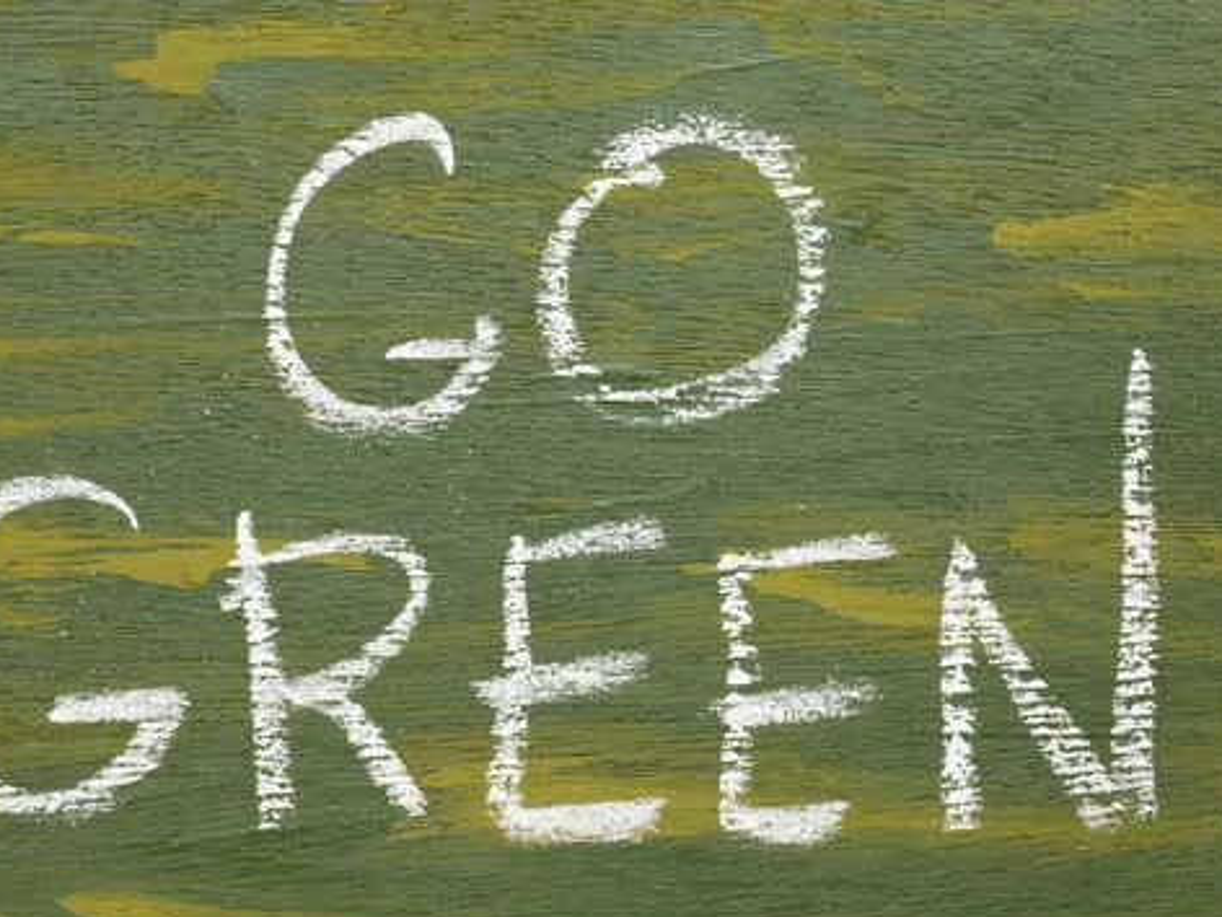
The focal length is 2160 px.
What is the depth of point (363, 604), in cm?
53.9
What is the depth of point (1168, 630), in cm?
54.5
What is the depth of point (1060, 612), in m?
0.544
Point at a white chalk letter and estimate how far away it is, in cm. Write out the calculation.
Position in the image: (1029, 687)
Endpoints: (972, 827), (1148, 361)
Span in the image = √((1148 - 972)² + (827 - 361)²) = 498 px
True span ≈ 12.6 cm
Distance from the camera = focal length · true span / span in the image = 2160 · 12.6 / 498 = 54.7 cm
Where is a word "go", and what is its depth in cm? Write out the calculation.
Position in the image: (552, 288)
Endpoints: (267, 325), (816, 252)
Span in the image = √((816 - 267)² + (325 - 252)²) = 554 px
True span ≈ 13.9 cm
Distance from the camera = focal length · true span / span in the image = 2160 · 13.9 / 554 = 54.2 cm
